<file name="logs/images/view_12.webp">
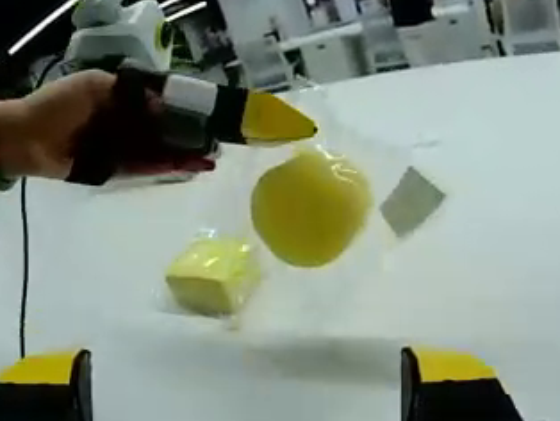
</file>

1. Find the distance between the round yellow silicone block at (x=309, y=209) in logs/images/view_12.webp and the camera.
Roughly 23.2 centimetres.
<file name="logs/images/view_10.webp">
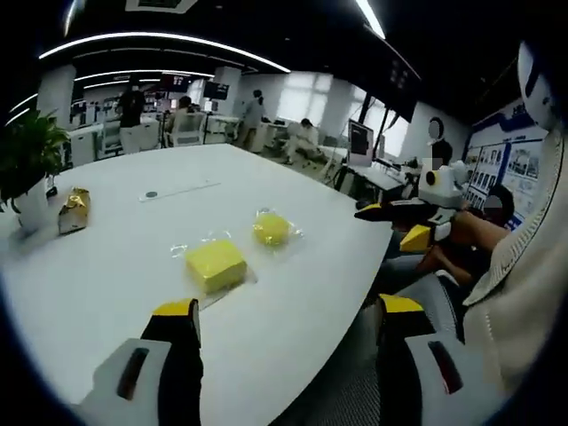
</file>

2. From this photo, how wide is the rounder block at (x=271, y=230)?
I'd estimate 8.4 centimetres.
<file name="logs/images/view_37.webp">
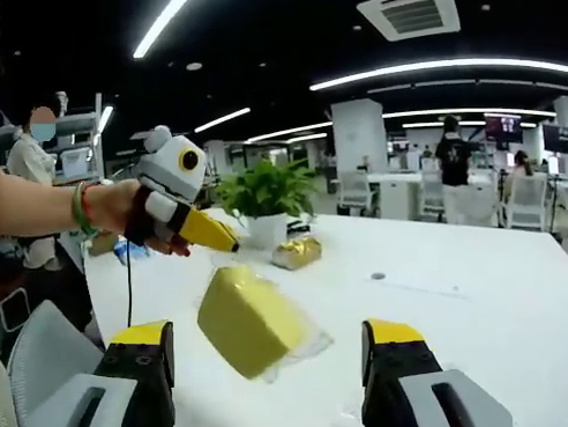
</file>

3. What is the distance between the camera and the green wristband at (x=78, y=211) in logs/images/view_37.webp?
It's about 24.4 centimetres away.
